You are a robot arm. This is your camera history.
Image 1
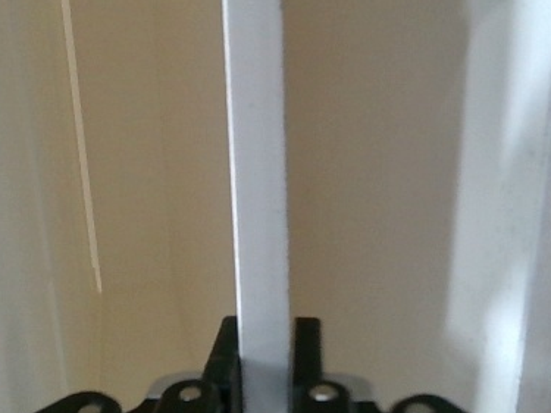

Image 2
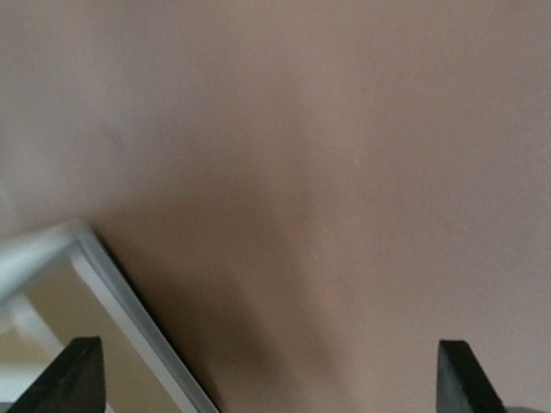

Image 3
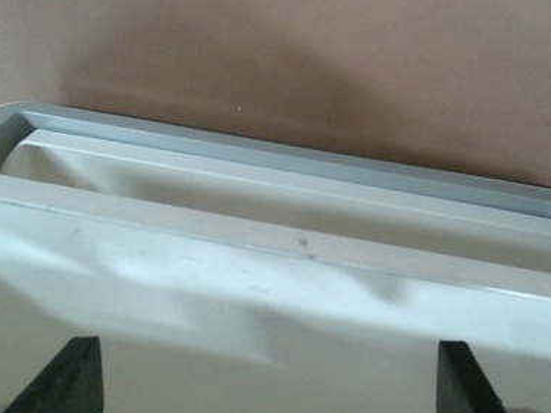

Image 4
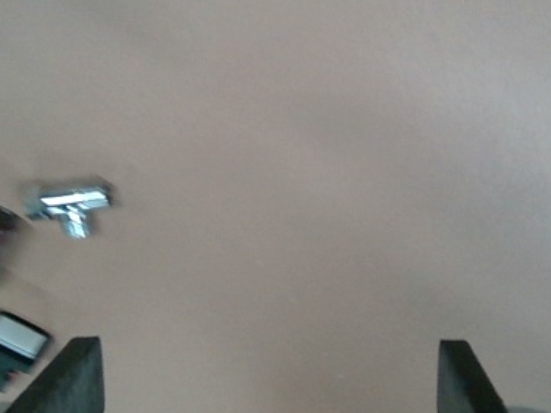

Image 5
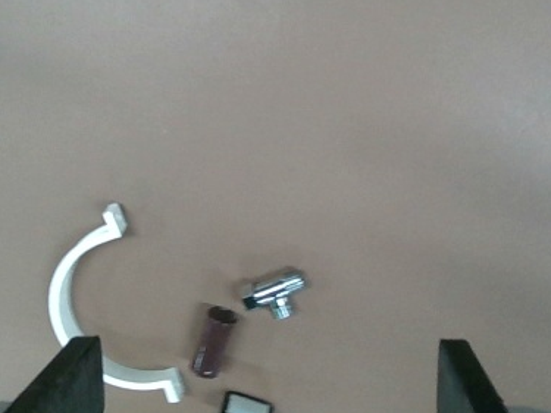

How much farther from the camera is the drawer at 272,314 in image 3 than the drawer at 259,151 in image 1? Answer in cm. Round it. 7 cm
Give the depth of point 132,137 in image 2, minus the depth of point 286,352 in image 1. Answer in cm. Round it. 28 cm
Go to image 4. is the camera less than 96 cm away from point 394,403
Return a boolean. True
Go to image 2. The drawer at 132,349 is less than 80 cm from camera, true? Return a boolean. True
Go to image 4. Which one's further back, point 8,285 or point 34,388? Point 8,285
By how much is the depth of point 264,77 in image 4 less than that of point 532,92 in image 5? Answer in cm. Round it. 9 cm
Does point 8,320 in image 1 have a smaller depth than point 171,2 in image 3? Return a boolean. True
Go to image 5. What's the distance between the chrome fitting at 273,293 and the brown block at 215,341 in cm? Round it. 7 cm
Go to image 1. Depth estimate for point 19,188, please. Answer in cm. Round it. 17 cm
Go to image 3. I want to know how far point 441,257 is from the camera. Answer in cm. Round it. 18 cm
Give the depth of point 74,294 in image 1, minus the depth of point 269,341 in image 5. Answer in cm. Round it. -32 cm
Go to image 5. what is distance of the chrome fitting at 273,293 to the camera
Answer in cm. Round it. 54 cm
